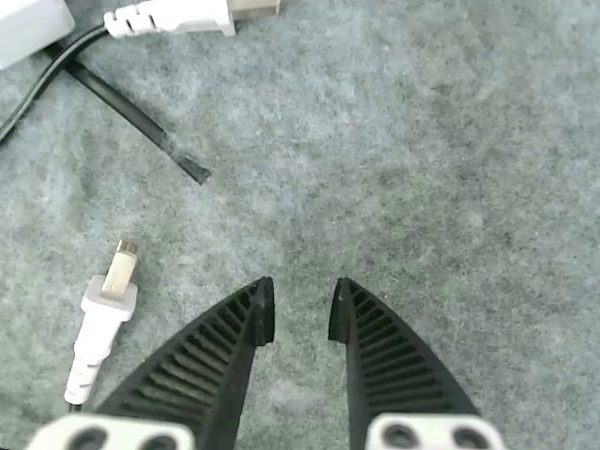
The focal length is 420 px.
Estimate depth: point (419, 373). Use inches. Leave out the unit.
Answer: 3.6
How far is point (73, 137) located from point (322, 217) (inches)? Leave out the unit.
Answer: 3.4
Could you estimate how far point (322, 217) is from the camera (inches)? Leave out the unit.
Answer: 5.8
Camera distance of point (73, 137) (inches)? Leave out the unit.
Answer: 5.6
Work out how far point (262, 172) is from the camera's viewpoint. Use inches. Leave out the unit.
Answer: 5.7
